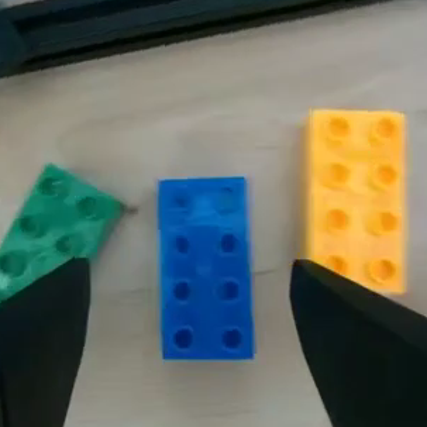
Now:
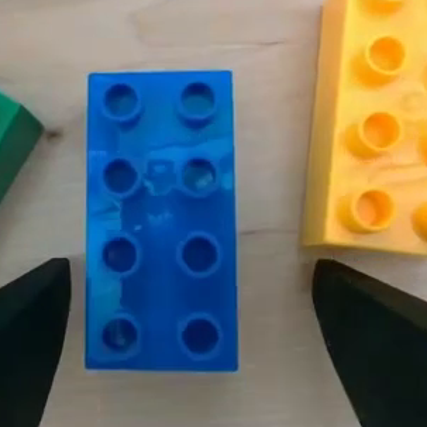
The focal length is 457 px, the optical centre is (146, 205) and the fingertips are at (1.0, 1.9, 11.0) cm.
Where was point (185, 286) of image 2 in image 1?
[221, 309]
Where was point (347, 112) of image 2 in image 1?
[318, 208]
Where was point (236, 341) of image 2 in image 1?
[252, 341]
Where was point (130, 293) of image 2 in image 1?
[188, 313]
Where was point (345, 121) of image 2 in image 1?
[317, 214]
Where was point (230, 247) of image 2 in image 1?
[248, 286]
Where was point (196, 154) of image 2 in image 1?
[227, 231]
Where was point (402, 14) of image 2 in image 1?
[345, 147]
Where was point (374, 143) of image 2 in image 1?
[334, 226]
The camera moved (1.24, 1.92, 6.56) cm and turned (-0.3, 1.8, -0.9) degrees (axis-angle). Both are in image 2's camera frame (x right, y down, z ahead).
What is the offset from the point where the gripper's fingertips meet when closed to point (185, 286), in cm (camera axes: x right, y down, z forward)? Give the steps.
Match in image 1: (221, 309)
Lens distortion: small
Without the rotation = (221, 309) rotated by (0.3, -1.8, 0.9) degrees = (205, 307)
Shift in y = 307 - 286 = 21 px
Pixels from centre = 307 - 205 = 102 px
Depth = (focal length × move down - pixels from centre × move ahead) / shift = (457 × 1.92 - 102 × 6.56) / 21 = (877.44 - 669.12) / 21 = 208.32 / 21 = 9.9 cm
Right of the camera = (x - centre x) × depth / focal length = (185 - 146) × 9.9 / 457 = 0.8 cm
Down from the camera = (y - centre y) × depth / focal length = (286 - 205) × 9.9 / 457 = 1.8 cm
From the fingertips = (right, down, depth) - fingertips = (0.8, 1.8, 9.9) - (1.0, 1.9, 11.0) = (-0.2, -0.1, -1.1) cm
Is that point where the fingertips would close? yes
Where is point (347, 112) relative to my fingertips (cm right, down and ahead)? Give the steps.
Match in image 1: (318, 208)
Lens distortion: small
Without the rotation = (318, 208) rotated by (0.3, -1.8, 0.9) degrees = (302, 208)
Shift in y = 208 - 112 = 96 px
Pixels from centre = 208 - 205 = 3 px
Depth = (focal length × move down - pixels from centre × move ahead) / shift = (457 × 1.92 - 3 × 6.56) / 96 = (877.44 - 19.68) / 96 = 857.76 / 96 = 8.9 cm
Right of the camera = (x - centre x) × depth / focal length = (347 - 146) × 8.9 / 457 = 3.9 cm
Down from the camera = (y - centre y) × depth / focal length = (112 - 205) × 8.9 / 457 = -1.8 cm
From the fingertips = (right, down, depth) - fingertips = (3.9, -1.8, 8.9) - (1.0, 1.9, 11.0) = (2.9, -3.7, -2.1) cm
Is that point where the fingertips would close? no
